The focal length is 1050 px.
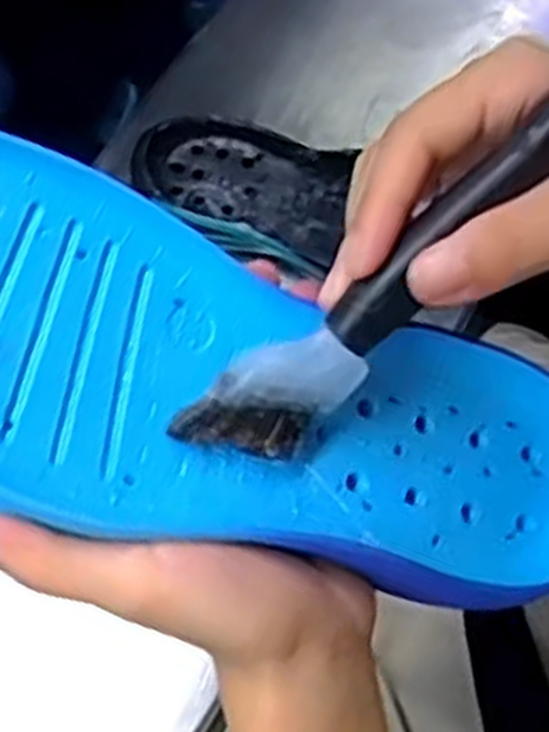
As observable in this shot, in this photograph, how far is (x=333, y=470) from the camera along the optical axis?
12.44 inches

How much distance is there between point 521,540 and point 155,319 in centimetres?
13.7

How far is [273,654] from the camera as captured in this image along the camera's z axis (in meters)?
0.287

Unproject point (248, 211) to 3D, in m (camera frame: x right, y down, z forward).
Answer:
(-0.015, -0.089, 0.600)

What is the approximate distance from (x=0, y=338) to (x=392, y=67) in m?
0.443

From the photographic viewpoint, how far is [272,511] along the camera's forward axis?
0.301m

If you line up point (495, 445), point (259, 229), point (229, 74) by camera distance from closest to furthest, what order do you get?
point (495, 445) → point (259, 229) → point (229, 74)

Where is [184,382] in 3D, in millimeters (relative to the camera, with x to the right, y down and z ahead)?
(-26, 5, 304)

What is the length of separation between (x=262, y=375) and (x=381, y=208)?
0.056 metres

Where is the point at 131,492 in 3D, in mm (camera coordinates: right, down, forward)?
(-39, 34, 287)

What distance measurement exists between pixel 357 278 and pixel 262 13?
0.438 m

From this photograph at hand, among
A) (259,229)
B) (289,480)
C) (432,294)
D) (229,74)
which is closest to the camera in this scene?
(432,294)

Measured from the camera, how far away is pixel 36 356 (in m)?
0.286

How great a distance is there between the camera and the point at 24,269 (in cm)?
28.7

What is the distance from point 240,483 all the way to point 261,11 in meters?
0.452

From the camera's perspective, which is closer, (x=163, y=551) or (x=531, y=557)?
(x=163, y=551)

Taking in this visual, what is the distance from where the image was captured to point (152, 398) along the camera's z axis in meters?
0.300

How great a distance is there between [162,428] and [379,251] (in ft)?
0.259

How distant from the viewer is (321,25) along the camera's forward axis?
2.203ft

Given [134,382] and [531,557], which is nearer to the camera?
[134,382]

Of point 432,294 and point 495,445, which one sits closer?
point 432,294

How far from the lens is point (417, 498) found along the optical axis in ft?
1.078

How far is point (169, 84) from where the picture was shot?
65.8 cm
